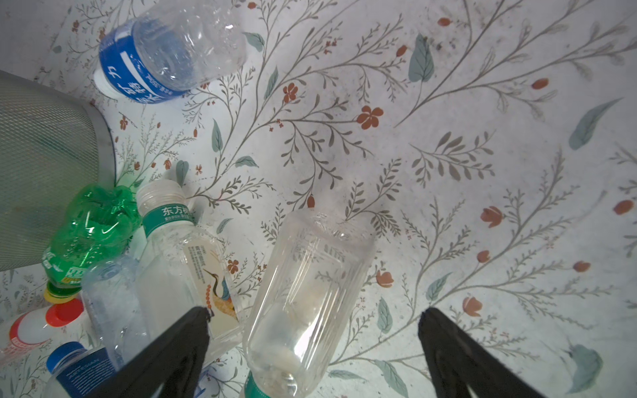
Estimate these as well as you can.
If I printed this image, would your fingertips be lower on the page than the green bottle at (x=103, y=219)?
yes

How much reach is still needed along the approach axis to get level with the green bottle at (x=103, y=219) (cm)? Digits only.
13.7

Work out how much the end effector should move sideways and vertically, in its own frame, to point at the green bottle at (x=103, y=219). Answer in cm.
22.9 to the left, 3.9 down

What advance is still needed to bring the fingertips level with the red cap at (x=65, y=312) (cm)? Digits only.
13.9

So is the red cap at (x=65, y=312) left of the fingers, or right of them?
left

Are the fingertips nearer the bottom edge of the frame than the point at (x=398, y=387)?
no

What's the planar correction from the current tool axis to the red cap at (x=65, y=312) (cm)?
34.4 to the left, 18.2 down

